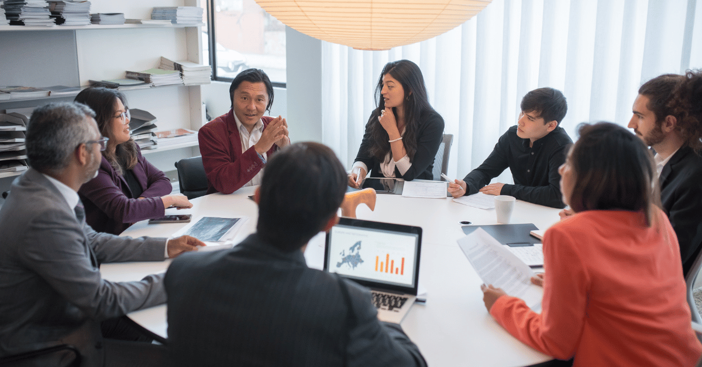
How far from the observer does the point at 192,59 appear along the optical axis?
4152mm

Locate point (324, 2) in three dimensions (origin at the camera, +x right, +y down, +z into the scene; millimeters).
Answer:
(-72, -492, 1377)

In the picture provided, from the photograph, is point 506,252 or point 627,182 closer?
point 627,182

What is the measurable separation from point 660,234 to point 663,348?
0.26 metres

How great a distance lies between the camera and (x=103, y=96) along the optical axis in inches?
83.7

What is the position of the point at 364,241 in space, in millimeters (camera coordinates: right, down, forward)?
(37, 161, 1417)

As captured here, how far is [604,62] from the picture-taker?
2838 millimetres

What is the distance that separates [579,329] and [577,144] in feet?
1.41

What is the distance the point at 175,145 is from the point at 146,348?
2607 millimetres

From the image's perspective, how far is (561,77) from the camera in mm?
3004

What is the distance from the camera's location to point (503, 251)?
151 centimetres

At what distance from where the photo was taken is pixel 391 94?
2.81 meters

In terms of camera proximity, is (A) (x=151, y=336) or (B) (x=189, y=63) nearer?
(A) (x=151, y=336)

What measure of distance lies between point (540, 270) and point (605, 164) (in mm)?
568

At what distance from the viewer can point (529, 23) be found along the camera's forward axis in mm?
3012

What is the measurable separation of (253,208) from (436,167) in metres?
1.20

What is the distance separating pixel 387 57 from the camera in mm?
3652

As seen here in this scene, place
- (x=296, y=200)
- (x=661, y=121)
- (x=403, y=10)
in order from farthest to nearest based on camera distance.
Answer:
(x=661, y=121)
(x=403, y=10)
(x=296, y=200)

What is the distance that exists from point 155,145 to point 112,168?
1.65m

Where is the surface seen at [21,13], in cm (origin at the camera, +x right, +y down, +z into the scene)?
(-191, -99, 294)

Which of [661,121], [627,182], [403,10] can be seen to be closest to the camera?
[627,182]

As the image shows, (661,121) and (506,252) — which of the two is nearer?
(506,252)

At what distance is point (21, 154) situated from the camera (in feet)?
10.1
